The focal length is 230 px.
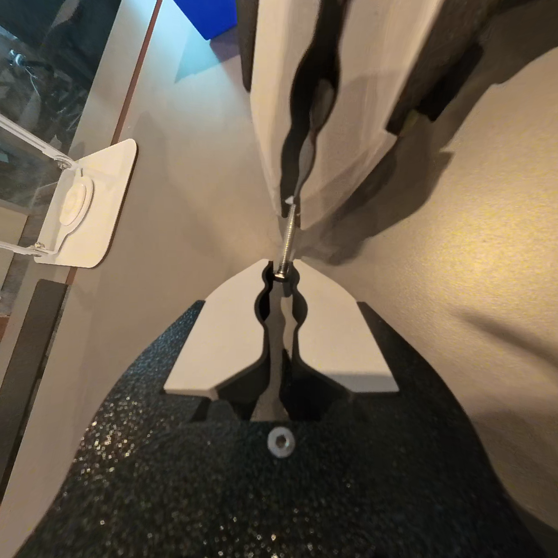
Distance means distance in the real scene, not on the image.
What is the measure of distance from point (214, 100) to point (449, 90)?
221 mm

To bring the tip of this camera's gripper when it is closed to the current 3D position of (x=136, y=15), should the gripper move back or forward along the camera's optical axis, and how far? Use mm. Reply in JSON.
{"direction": "forward", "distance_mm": 255}

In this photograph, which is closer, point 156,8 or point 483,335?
point 483,335

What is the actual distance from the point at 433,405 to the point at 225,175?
0.663ft

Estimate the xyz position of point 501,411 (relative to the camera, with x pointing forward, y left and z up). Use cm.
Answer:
(9.0, -8.6, -5.1)

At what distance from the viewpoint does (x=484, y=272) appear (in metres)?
0.10

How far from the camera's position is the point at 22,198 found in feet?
8.90

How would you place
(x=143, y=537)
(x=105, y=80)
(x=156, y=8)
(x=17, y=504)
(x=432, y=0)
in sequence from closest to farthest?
(x=143, y=537) < (x=432, y=0) < (x=17, y=504) < (x=156, y=8) < (x=105, y=80)

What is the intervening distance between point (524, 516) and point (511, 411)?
3.3cm

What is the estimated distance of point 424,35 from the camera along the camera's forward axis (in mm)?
67

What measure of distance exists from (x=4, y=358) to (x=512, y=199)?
22.65 inches

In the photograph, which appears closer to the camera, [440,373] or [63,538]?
[63,538]

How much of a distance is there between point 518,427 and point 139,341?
0.24m

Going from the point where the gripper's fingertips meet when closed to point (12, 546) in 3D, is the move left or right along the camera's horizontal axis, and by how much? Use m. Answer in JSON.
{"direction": "left", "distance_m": 0.257}

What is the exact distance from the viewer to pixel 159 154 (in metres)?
0.26

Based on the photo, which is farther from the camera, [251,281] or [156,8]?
[156,8]

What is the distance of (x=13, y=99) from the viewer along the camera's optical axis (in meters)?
2.19

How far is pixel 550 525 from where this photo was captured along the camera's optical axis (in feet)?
0.26

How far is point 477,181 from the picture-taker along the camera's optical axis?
0.11 meters

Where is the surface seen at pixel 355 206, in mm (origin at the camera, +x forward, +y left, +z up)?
(138, -45, 43)

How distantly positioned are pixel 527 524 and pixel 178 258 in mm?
237

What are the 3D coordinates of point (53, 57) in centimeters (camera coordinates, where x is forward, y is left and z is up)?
(63.5, 61.2, 60.1)

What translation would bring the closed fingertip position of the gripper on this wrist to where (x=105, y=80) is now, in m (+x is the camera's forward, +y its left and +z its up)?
(0.258, 0.298, 0.333)

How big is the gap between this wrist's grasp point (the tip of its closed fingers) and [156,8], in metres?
0.50

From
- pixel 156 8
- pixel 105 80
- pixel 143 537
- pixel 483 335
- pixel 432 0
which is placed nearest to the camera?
pixel 143 537

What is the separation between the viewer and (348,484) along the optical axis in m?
0.04

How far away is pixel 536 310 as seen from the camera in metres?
0.09
